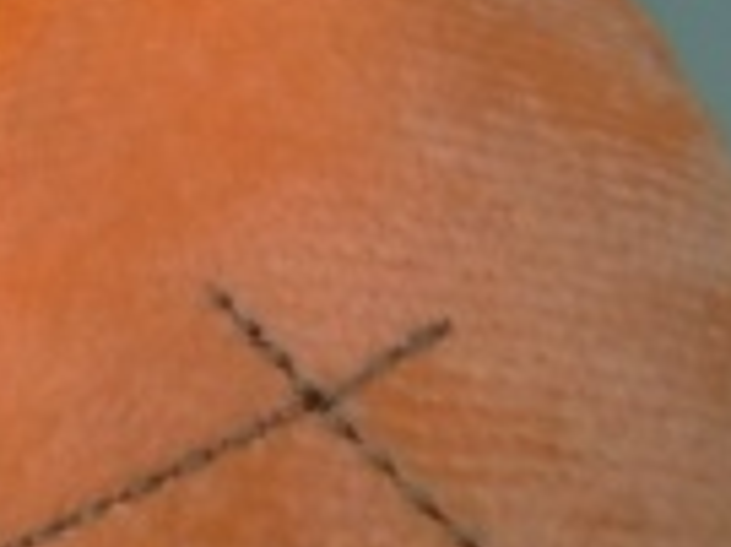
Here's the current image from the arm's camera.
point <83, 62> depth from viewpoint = 6.1 cm
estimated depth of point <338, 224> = 5.7 cm
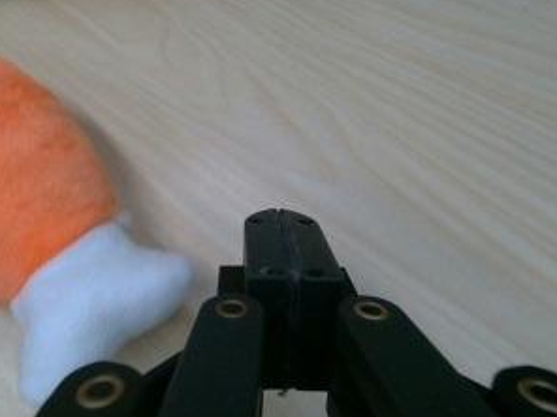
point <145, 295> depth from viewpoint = 10.8 cm
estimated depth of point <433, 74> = 19.8 cm
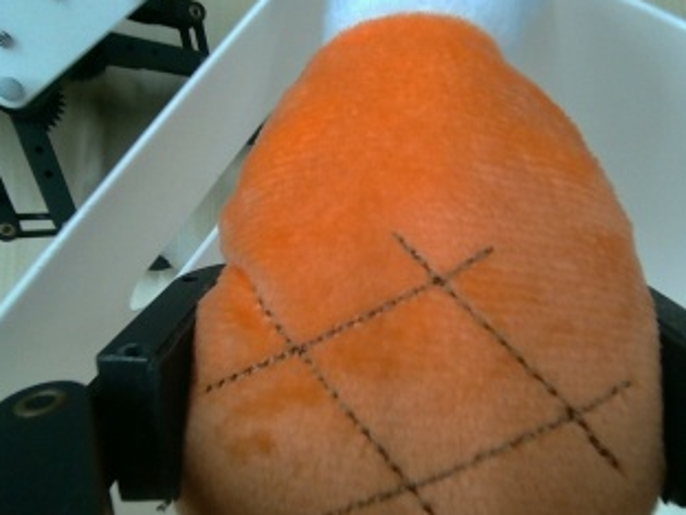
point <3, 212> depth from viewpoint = 19.9 cm
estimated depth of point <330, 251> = 6.0 cm
